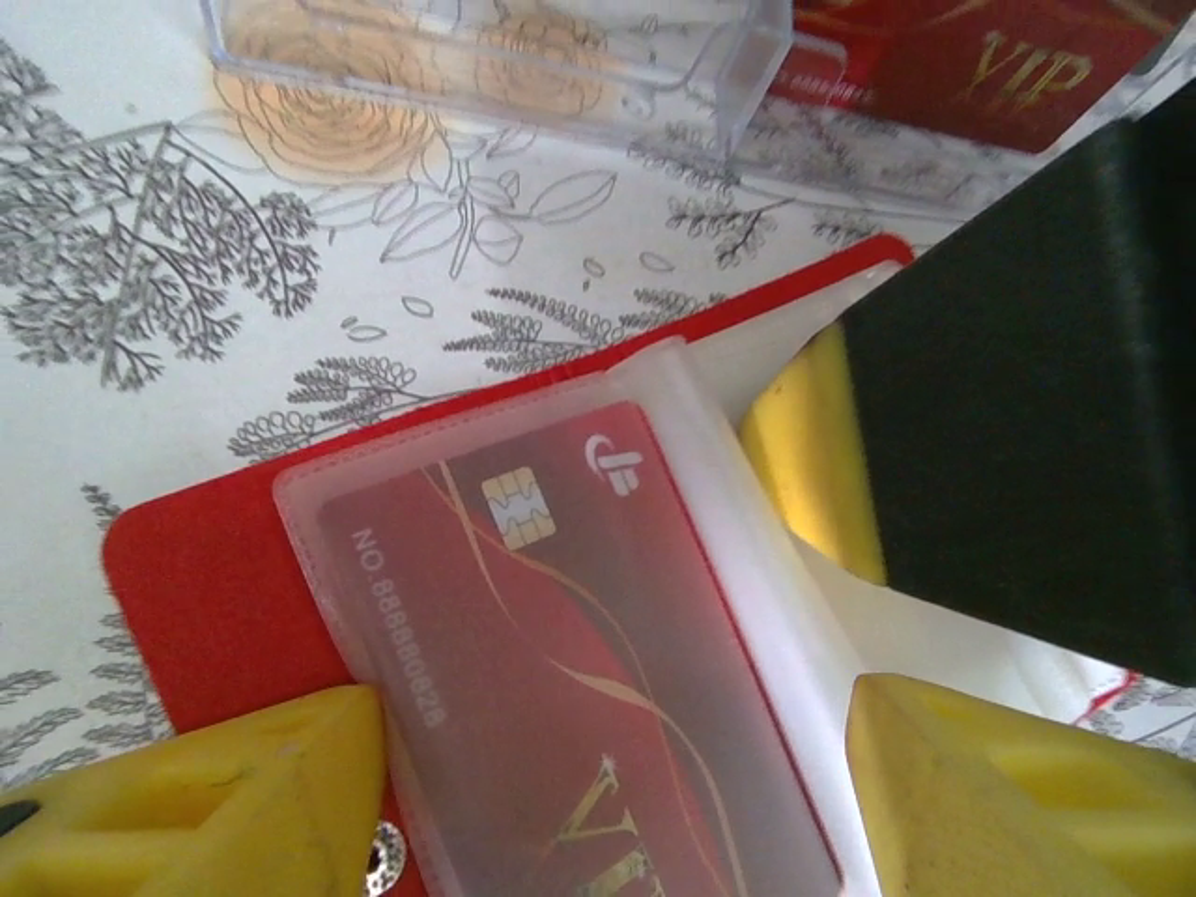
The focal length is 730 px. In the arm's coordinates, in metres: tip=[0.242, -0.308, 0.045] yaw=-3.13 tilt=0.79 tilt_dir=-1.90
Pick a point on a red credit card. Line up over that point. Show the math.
Red credit card: at (561, 654)
Where the gripper would land: (594, 711)
Offset right in the picture ≈ -0.006 m
Offset up in the picture ≈ 0.008 m
Picture right, in the arm's axes = (cos(yaw), sin(yaw)) = (cos(-3.13), sin(-3.13)) = (-1.000, -0.012)
Picture up, in the arm's axes = (-sin(yaw), cos(yaw)) = (0.012, -1.000)
Move = offset right × picture right + offset up × picture up = -0.006 × (-1.000, -0.012) + 0.008 × (0.012, -1.000) = (0.006, -0.008) m
Goal = tip + move = (0.242, -0.308) + (0.006, -0.008) = (0.248, -0.316) m
Length of the move = √(0.006² + (-0.008)²) = 0.010 m
Lined up to begin with (within 0.02 m)? 0.010 < 0.02, so yes
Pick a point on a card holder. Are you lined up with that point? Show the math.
Card holder: at (206, 598)
Where the gripper would land: (594, 711)
Offset right in the picture ≈ -0.054 m
Offset up in the picture ≈ 0.016 m
Picture right, in the arm's axes = (cos(yaw), sin(yaw)) = (cos(-3.13), sin(-3.13)) = (-1.000, -0.012)
Picture up, in the arm's axes = (-sin(yaw), cos(yaw)) = (0.012, -1.000)
Move = offset right × picture right + offset up × picture up = -0.054 × (-1.000, -0.012) + 0.016 × (0.012, -1.000) = (0.054, -0.015) m
Goal = tip + move = (0.242, -0.308) + (0.054, -0.015) = (0.296, -0.323) m
Length of the move = √(0.054² + (-0.015)²) = 0.056 m
Lined up (within 0.02 m)? 0.056 ≥ 0.02, so no
